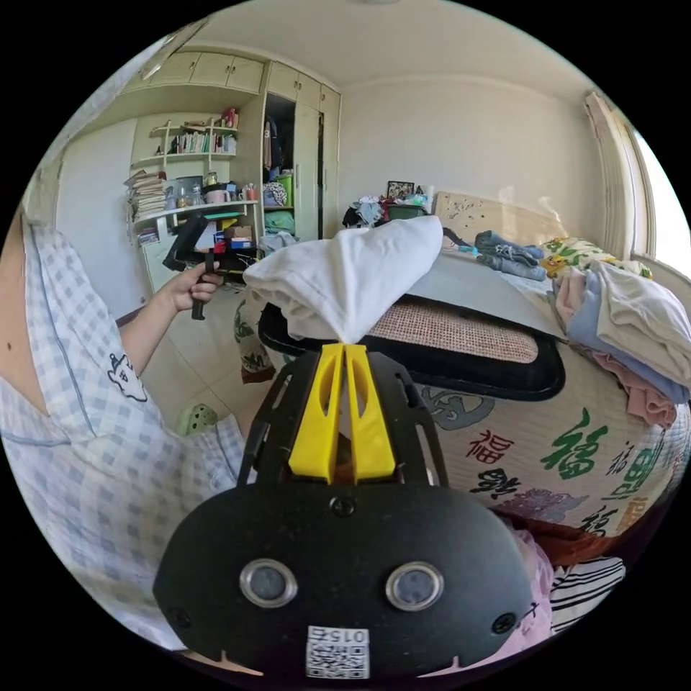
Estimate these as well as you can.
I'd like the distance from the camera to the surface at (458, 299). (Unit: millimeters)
242
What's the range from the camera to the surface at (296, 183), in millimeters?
1958
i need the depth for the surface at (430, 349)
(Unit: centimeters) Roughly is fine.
20
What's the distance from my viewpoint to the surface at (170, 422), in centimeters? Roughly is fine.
64
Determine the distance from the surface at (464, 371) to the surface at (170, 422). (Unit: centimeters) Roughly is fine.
102
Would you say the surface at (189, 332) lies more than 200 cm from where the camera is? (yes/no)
No.
